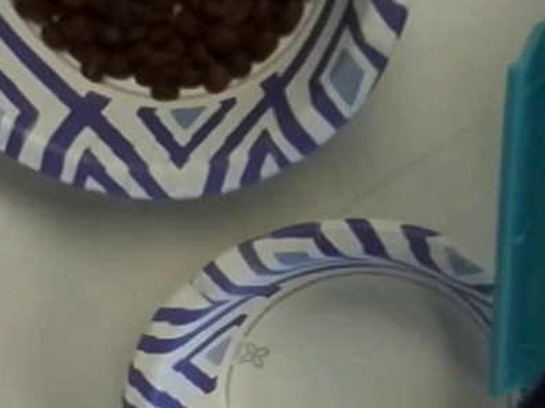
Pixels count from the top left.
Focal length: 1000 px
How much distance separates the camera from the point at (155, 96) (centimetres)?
32.4
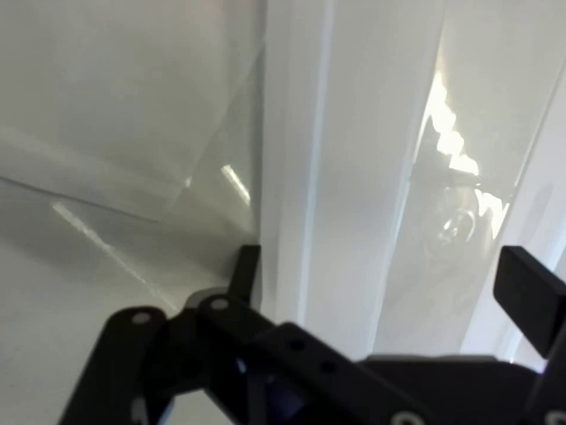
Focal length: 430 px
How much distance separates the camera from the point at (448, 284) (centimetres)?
21.6
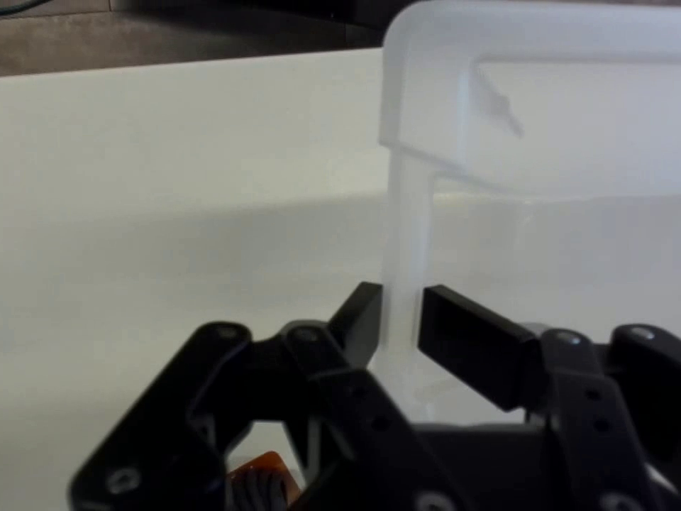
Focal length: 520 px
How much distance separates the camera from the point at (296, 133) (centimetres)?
25.5
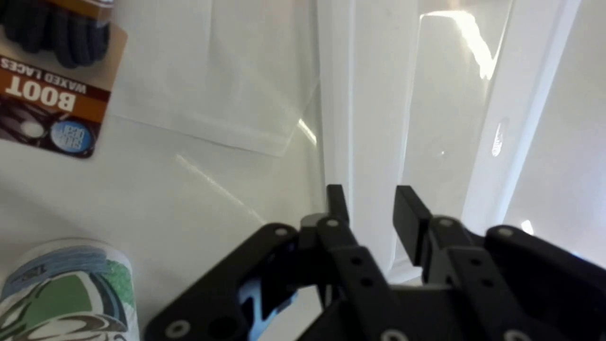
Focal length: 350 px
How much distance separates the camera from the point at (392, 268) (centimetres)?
31.0
